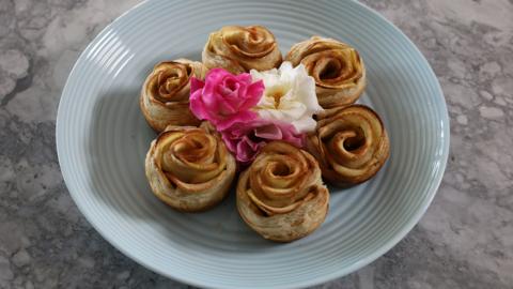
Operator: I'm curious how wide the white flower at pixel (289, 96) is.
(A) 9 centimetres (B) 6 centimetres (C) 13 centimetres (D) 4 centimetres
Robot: (B) 6 centimetres
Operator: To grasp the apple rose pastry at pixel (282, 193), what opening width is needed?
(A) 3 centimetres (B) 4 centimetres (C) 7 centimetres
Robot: (C) 7 centimetres
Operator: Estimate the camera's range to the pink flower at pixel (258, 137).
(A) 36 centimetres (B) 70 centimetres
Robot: (B) 70 centimetres
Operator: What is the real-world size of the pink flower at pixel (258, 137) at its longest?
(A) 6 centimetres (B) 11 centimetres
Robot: (A) 6 centimetres
